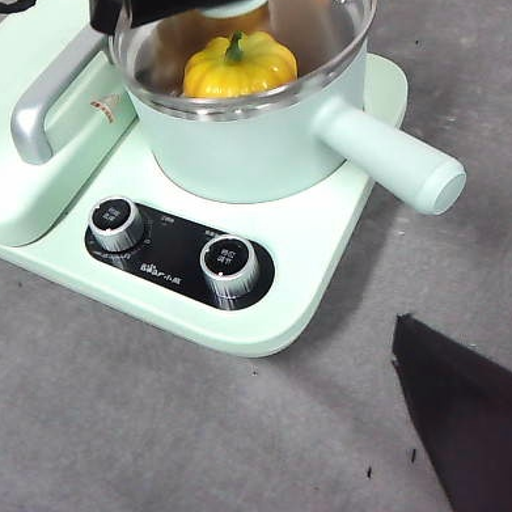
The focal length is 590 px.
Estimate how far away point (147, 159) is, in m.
0.438
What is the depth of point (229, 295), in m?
0.343
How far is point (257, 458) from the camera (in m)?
0.341
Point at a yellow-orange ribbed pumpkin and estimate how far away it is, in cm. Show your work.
Position in the image: (238, 66)
Edges: (183, 73), (294, 55)
Size in the image = sqrt((294 - 183)^2 + (73 - 55)^2) = 112 px
Actual size ≈ 7.7 cm
Distance = focal length * actual size / size in the image = 590 * 7.7 / 112 = 40.6 cm
